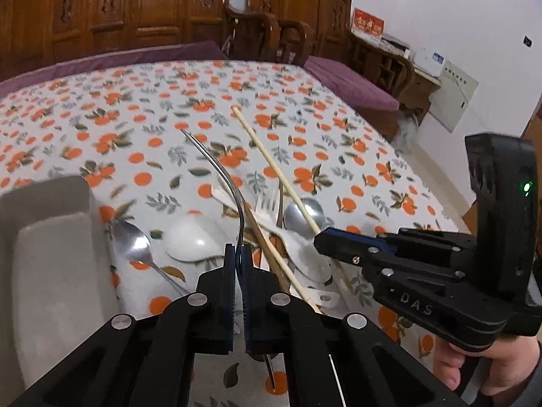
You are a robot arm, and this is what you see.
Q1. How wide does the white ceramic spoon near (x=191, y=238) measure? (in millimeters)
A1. 62 millimeters.

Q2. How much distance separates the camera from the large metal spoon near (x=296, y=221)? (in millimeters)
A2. 242 millimeters.

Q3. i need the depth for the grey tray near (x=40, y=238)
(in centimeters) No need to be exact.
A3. 19 centimeters.

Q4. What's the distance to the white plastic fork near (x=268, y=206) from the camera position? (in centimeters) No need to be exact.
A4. 27 centimeters.

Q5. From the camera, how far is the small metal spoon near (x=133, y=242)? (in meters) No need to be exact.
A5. 0.21 meters.

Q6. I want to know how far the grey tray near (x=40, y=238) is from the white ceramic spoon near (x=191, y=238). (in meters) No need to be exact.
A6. 0.16 meters.

